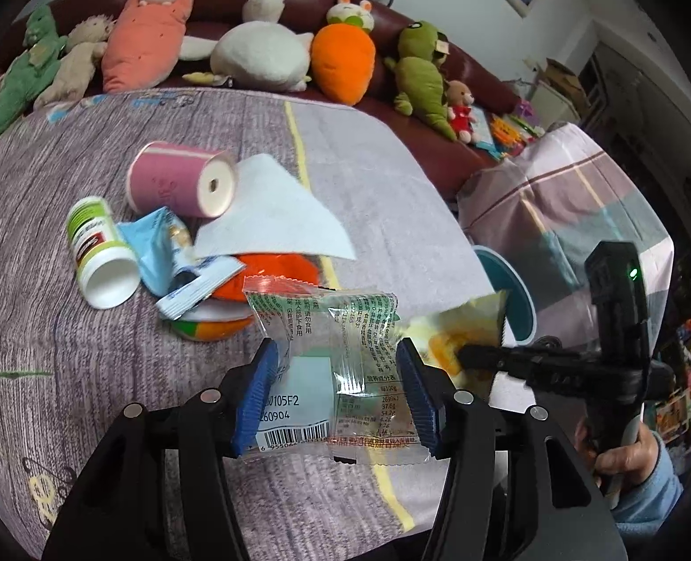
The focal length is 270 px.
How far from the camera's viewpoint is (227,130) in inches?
13.39

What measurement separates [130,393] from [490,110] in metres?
1.916

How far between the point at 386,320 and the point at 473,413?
0.199 ft

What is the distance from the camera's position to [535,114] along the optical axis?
1.218 meters

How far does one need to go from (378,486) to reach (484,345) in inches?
5.46

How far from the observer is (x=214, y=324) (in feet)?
0.523

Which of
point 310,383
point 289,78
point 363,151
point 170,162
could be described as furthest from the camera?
point 289,78

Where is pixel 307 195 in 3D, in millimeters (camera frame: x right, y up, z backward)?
(-38, 84, -261)

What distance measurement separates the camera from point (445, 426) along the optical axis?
6.7cm

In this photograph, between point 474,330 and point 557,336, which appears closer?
point 474,330

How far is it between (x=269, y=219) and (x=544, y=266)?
0.610 metres

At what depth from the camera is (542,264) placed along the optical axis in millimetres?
519

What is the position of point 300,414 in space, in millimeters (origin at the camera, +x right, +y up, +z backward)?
(-16, -49, -91)

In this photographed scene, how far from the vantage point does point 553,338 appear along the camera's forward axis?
483mm

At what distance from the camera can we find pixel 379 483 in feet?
0.550

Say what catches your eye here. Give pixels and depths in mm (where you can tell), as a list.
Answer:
- white bottle (99, 251)
- cloth-covered table (387, 185): 395 mm
- orange wrapper (277, 269)
- white tissue (272, 220): 211 mm
- blue wrapper (157, 242): 173 mm
- clear snack wrapper (325, 318)

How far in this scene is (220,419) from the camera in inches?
2.56

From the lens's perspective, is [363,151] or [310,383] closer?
[310,383]
